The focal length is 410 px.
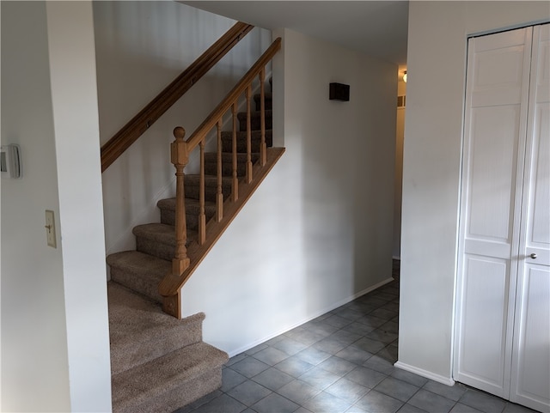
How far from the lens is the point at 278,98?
307 centimetres

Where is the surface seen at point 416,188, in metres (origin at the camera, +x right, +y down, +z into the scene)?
(0.87, -0.11, 2.51)

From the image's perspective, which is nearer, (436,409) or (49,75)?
(49,75)

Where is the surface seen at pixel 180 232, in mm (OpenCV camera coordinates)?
(-569, 156, 2469)

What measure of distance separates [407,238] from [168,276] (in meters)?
1.52

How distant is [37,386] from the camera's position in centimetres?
163

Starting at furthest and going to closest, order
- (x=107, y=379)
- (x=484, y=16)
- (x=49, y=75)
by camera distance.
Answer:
(x=484, y=16), (x=107, y=379), (x=49, y=75)

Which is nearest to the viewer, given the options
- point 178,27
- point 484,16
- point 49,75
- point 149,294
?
point 49,75

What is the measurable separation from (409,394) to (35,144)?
229 centimetres

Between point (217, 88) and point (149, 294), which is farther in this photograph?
point (217, 88)

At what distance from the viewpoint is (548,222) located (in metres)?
2.08

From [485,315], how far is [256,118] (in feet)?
8.31

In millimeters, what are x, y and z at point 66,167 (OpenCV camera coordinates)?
(-673, -125, 1318)

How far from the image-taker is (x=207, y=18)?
3680 mm

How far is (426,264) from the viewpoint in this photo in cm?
252

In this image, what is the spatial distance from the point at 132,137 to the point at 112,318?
1.37 meters

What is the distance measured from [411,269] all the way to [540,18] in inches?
59.6

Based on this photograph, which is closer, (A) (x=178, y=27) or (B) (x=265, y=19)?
(B) (x=265, y=19)

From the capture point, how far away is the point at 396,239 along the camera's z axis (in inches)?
209

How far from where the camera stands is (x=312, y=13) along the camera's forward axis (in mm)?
2645

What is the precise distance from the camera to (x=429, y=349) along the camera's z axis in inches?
100

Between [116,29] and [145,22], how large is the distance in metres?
0.27

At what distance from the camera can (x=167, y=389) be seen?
2.13m
